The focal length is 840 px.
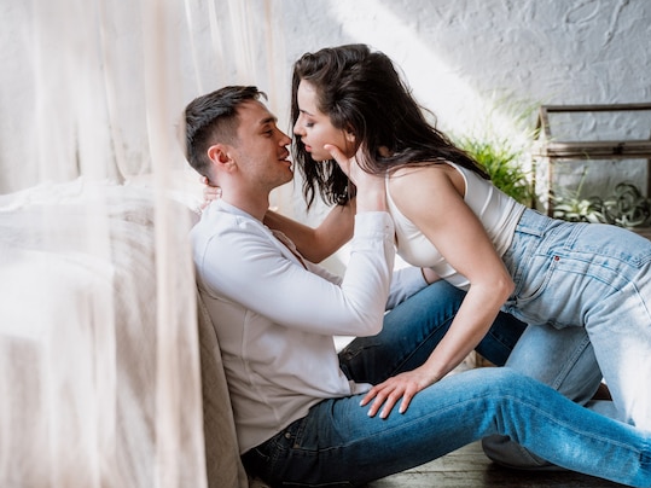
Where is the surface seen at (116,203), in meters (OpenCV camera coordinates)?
(-0.37, -0.07, 1.48)

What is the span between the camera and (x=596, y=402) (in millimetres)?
2064

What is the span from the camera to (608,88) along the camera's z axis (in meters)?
4.07

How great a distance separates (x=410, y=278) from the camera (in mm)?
2323

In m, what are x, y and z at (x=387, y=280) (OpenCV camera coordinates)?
(0.12, 0.07, 1.68)

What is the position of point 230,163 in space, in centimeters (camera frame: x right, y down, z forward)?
(-20, -17, 178)

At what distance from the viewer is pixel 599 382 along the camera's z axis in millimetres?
2118

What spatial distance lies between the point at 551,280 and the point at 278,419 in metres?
0.67

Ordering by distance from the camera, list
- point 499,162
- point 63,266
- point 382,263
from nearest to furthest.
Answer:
point 63,266 < point 382,263 < point 499,162

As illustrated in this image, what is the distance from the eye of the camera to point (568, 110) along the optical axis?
3.84 m

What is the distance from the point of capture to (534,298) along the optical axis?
189 cm

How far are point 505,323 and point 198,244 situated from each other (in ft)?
3.14

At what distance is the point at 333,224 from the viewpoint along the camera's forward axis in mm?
2175

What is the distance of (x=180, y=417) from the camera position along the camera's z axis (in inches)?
45.1

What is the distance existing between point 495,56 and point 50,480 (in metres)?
3.41

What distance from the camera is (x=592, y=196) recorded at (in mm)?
4055

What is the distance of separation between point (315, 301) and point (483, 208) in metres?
0.52

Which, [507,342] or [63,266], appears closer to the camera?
[63,266]

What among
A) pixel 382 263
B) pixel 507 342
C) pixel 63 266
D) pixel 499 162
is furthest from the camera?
pixel 499 162

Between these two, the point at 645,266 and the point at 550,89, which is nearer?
the point at 645,266

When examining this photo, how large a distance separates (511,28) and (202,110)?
2599 millimetres

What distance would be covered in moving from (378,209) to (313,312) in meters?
0.32

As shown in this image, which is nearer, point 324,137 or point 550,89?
point 324,137
